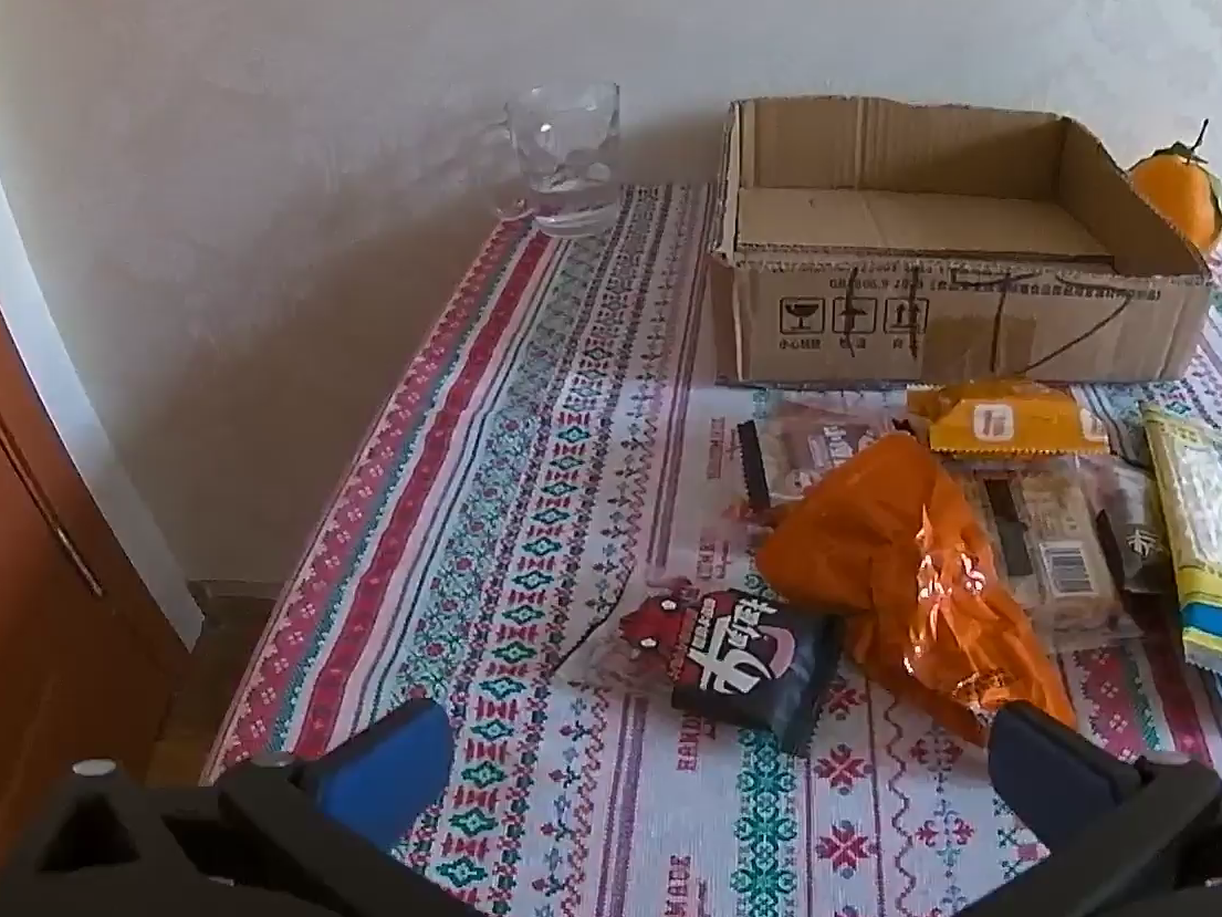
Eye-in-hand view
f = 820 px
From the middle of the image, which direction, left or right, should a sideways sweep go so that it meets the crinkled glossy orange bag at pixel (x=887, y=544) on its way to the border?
Right
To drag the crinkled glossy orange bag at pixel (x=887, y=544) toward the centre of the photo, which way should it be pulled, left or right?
Left
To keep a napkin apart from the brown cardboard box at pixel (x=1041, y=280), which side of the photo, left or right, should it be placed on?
Left
